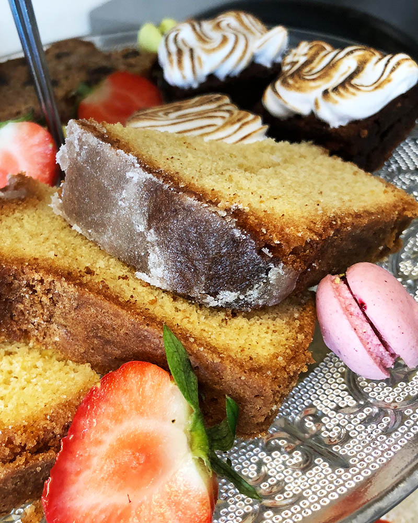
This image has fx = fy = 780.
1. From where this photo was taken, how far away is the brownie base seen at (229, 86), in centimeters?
32.4 centimeters
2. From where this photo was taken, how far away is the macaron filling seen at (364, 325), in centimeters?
23.1 centimeters
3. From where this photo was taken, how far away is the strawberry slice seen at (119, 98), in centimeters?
32.6 centimeters
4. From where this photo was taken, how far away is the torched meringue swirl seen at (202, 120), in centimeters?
28.0 centimeters
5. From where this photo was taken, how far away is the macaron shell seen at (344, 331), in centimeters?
23.3 centimeters
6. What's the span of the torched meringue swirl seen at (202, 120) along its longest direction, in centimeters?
4.9 centimeters
